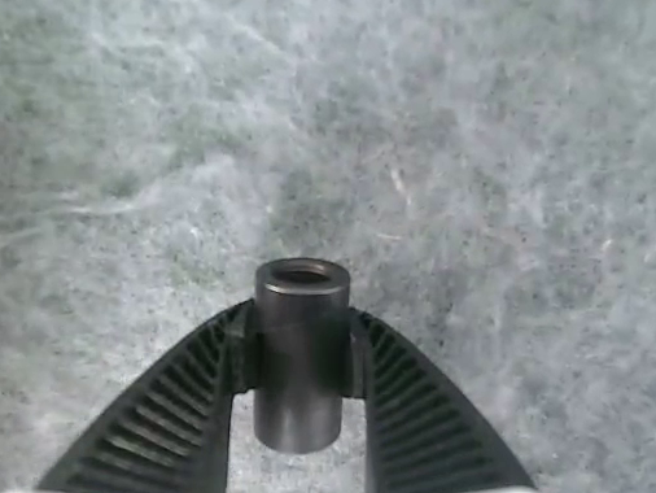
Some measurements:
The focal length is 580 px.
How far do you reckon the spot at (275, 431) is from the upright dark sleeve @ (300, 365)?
about 16 mm
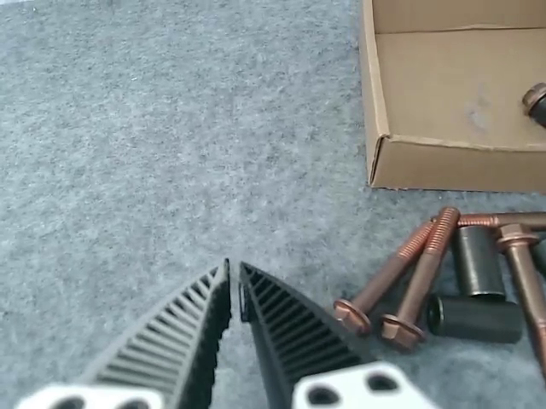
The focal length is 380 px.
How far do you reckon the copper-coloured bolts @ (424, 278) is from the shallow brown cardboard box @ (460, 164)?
about 59 mm
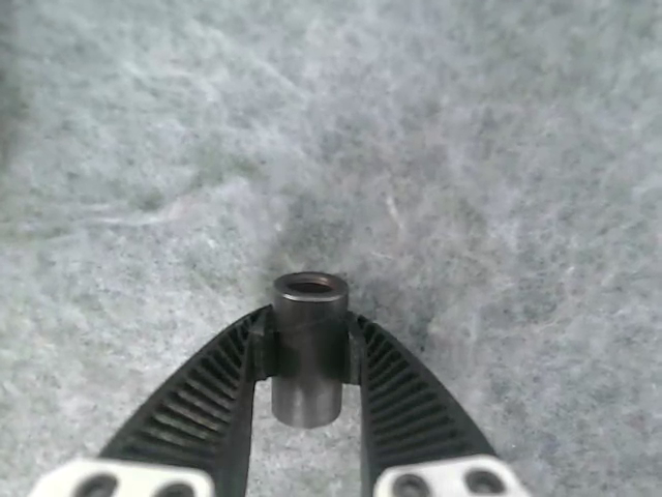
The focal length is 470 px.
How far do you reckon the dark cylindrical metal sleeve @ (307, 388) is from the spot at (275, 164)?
about 55 mm
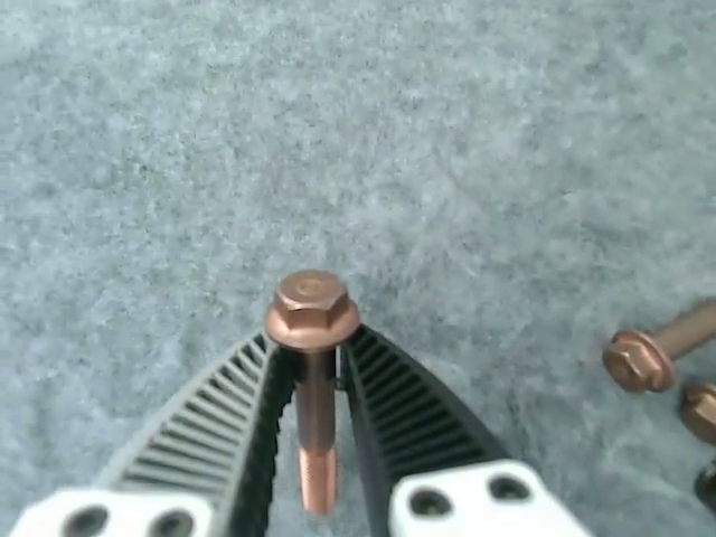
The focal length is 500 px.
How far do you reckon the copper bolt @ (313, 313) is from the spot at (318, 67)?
about 119 mm
